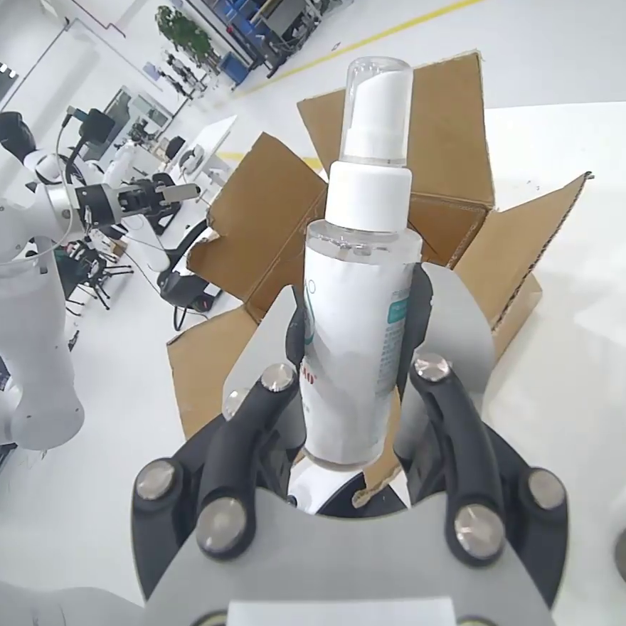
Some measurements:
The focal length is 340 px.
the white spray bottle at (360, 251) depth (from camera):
4.1 inches
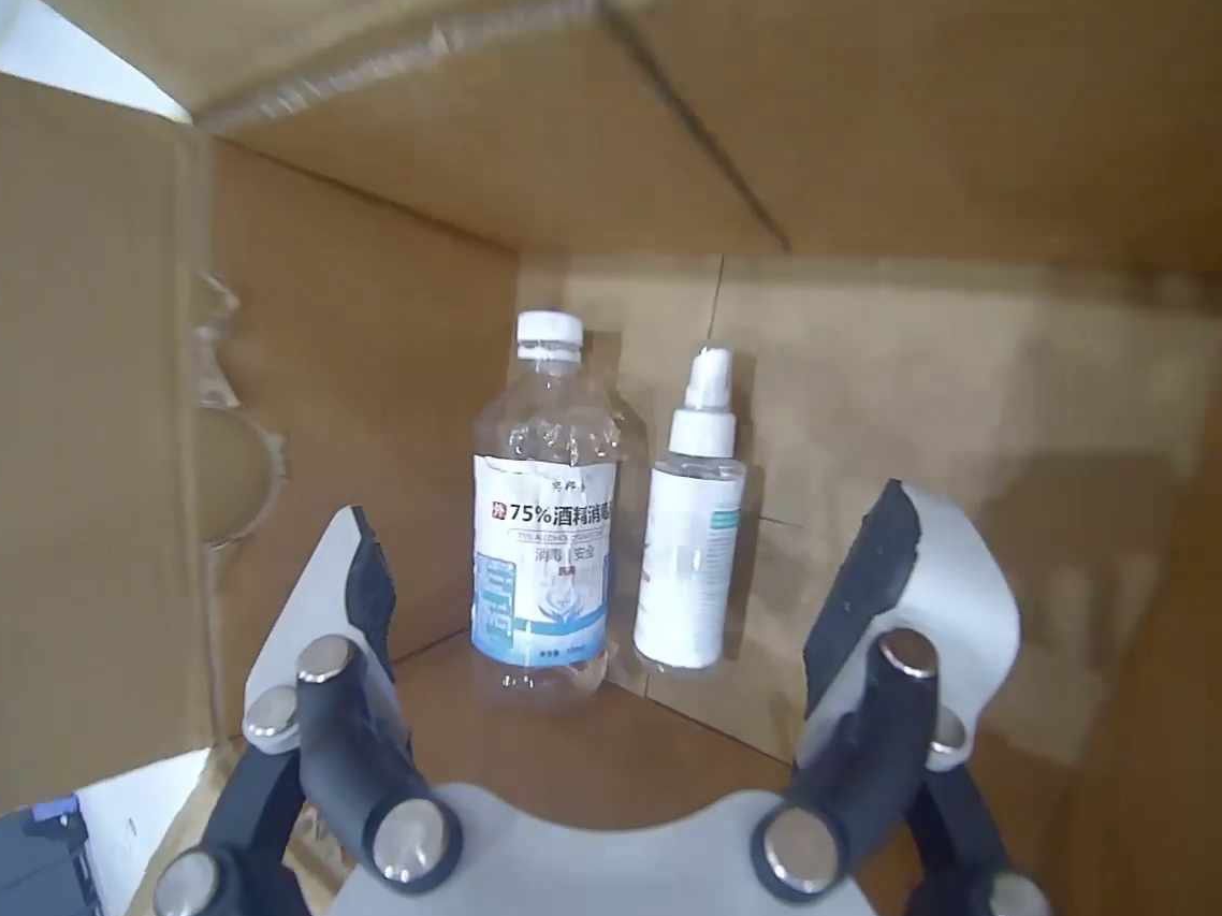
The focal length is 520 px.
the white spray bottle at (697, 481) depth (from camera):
8.2 inches
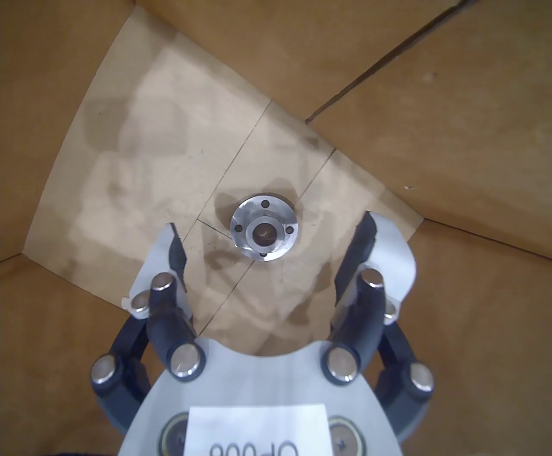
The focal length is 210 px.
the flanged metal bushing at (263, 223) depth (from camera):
6.2 inches
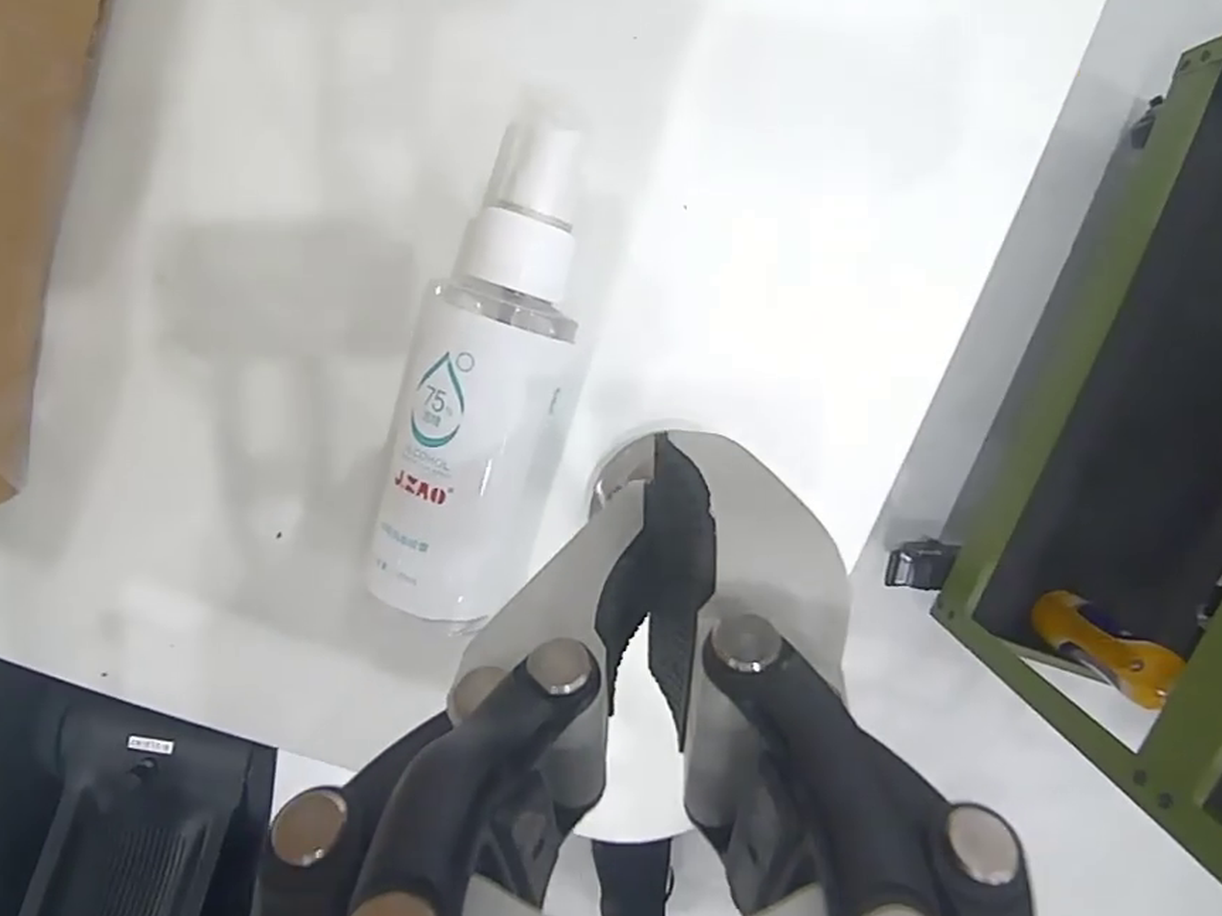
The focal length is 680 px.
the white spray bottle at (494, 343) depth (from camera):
6.7 inches
